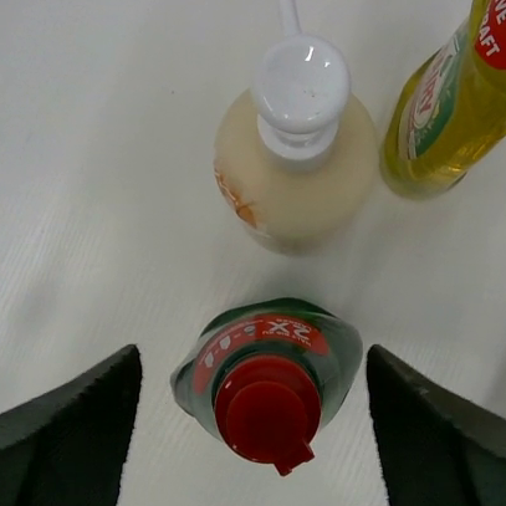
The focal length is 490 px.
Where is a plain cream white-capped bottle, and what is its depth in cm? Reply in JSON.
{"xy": [285, 156], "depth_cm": 18.0}
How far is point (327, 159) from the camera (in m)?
0.197
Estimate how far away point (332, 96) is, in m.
0.145
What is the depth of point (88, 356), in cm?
33.5
